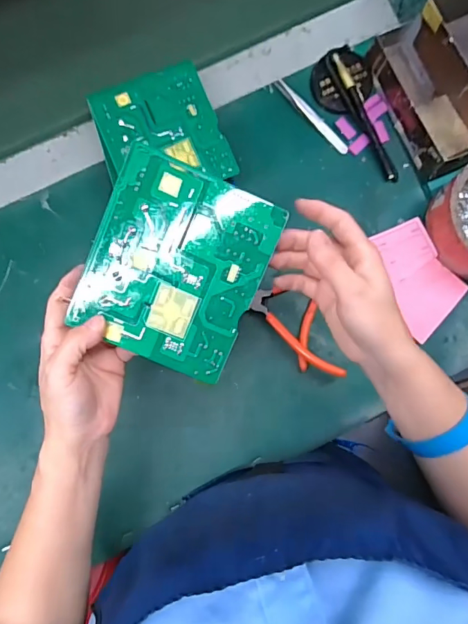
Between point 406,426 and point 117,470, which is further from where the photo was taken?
point 117,470

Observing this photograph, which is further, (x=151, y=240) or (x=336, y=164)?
(x=336, y=164)

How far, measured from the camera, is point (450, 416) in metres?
0.31

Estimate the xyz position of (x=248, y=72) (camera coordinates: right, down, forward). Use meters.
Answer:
(0.015, -0.267, 0.540)

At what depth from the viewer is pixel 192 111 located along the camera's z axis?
476 mm

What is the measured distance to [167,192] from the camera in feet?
1.00

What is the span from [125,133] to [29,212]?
0.14 metres

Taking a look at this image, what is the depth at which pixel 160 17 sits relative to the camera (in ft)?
1.90

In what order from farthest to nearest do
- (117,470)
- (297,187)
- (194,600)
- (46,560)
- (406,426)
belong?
(297,187), (117,470), (406,426), (46,560), (194,600)

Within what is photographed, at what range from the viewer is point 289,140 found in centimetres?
53.4

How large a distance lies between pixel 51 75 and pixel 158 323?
0.44 meters

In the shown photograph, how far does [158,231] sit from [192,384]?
8.29 inches

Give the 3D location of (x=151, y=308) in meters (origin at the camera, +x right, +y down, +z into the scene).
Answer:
(-0.058, 0.000, 0.306)

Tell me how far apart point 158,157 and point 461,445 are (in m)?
0.30

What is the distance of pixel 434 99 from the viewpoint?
0.52m

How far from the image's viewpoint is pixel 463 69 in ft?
1.58

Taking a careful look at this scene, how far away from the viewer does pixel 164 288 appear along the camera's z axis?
12.07 inches

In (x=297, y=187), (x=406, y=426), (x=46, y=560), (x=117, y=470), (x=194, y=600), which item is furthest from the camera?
(x=297, y=187)

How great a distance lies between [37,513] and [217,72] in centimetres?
50.0

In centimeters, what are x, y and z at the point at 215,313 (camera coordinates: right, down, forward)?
(-1.3, 0.3, 31.0)

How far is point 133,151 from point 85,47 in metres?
0.36

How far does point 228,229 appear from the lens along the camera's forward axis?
309 mm

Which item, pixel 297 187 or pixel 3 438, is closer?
pixel 3 438
